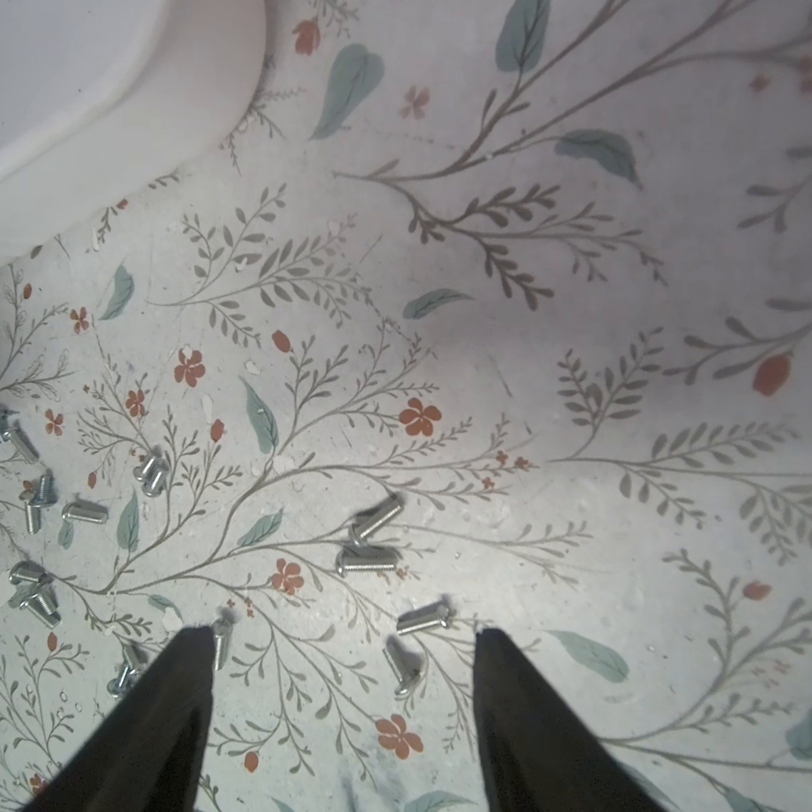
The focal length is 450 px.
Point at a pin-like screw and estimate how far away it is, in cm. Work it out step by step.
Location: (356, 559)
Edges: (336, 562), (398, 555)
Apparent size = √((398 − 336)² + (562 − 555)²) = 62 px
True size ≈ 2.5 cm
Distance from the camera = focal length × true size / apparent size = 450 × 2.5 / 62 = 18.1 cm
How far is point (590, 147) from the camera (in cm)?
14.1
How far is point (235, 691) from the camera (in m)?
0.22
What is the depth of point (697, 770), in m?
0.15
